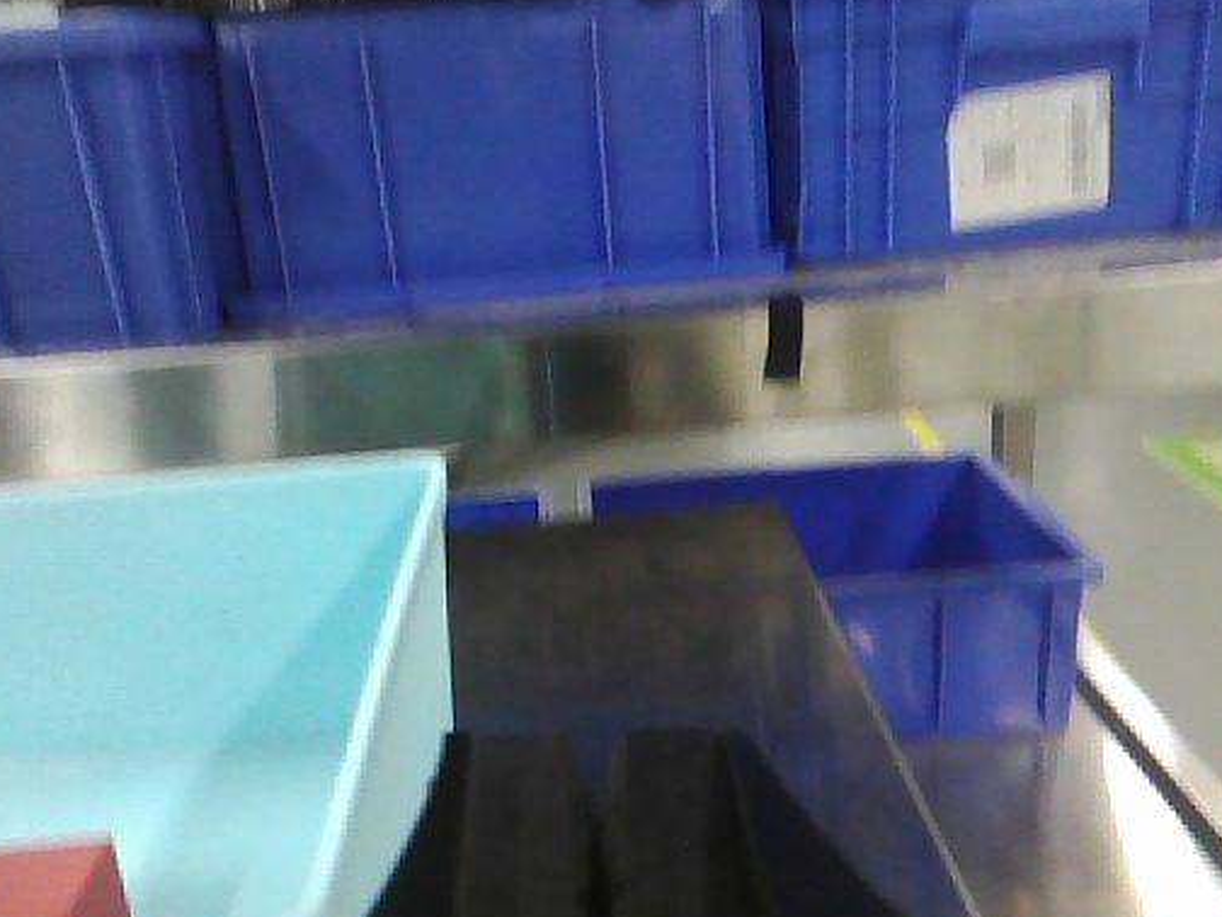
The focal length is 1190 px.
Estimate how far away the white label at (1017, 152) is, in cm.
72.7
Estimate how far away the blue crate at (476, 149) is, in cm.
72.4
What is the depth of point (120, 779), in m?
0.414
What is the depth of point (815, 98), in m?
0.731
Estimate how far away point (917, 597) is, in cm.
108.7
